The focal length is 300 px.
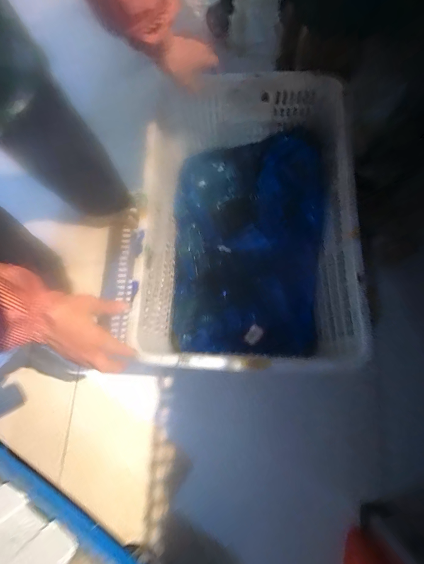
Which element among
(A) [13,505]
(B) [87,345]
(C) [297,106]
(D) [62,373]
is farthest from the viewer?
(D) [62,373]

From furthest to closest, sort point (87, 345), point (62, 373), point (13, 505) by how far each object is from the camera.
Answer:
point (62, 373) > point (13, 505) > point (87, 345)

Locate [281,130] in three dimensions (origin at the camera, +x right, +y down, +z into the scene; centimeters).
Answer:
(16.9, -36.9, 73.3)

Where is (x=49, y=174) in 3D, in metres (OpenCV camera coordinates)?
(-0.442, -0.293, 0.819)

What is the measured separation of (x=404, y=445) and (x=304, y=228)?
55.5 centimetres

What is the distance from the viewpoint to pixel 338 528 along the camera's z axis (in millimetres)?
689

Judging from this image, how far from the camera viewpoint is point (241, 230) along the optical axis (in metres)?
0.693

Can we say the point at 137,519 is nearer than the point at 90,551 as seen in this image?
No

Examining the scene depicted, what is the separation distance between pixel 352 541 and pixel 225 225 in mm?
772

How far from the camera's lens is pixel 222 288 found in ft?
2.499

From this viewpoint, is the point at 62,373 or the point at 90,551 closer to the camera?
the point at 90,551

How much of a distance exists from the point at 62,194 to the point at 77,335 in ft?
2.020

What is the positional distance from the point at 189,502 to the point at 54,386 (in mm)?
467

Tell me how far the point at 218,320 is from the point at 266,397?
0.271m

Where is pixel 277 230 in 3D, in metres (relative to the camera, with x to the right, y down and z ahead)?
(0.146, -0.116, 0.669)

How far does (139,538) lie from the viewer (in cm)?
71.9

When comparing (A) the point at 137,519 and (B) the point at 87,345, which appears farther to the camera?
(A) the point at 137,519

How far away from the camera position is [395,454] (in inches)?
27.46

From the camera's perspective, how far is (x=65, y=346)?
38.0cm

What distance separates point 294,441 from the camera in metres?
0.780

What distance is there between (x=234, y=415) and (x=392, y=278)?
611 millimetres

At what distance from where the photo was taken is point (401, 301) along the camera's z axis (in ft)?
2.793

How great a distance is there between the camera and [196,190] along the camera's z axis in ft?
2.571
